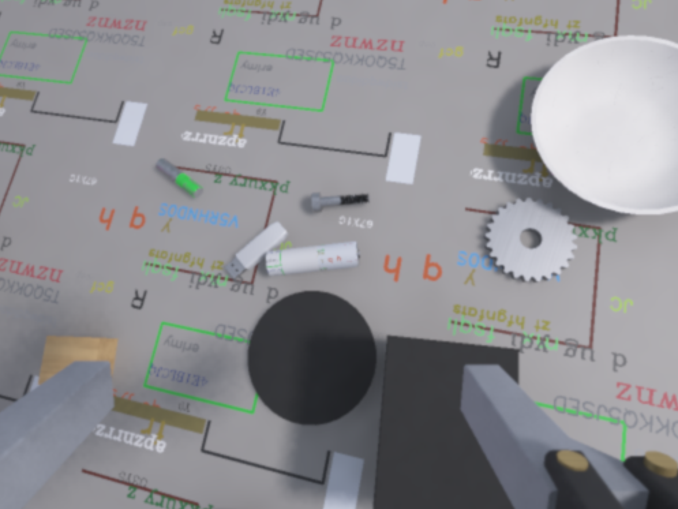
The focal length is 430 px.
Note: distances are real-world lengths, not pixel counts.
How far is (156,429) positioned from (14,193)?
0.785 feet

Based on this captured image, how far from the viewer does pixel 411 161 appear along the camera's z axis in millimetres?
324

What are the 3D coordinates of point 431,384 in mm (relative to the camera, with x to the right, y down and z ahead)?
(45, 63, 207)

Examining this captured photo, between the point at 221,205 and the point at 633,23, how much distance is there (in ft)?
1.134

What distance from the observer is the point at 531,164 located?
1.023ft

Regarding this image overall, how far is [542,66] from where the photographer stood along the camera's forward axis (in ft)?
1.076

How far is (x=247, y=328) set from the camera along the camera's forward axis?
31.2 cm

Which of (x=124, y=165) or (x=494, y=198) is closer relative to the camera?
(x=494, y=198)

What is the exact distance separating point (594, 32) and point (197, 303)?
367mm

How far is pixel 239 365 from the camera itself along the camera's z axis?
0.306 m

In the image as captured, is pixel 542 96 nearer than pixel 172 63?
Yes

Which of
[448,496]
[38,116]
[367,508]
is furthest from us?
[38,116]

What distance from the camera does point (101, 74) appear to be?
1.249 feet

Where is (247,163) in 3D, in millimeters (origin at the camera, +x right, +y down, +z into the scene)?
(-73, -73, 342)

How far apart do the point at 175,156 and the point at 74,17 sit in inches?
7.46

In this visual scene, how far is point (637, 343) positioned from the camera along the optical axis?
0.907 feet

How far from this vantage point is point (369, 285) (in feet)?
1.008

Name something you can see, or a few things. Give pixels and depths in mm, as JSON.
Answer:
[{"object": "USB stick", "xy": [257, 250], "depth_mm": 315}, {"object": "bolt", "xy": [336, 201], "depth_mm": 313}, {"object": "box", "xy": [434, 431], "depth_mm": 202}, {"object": "coaster", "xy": [311, 358], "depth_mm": 297}, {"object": "battery", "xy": [313, 258], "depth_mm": 298}, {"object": "gear", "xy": [546, 232], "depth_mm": 292}]
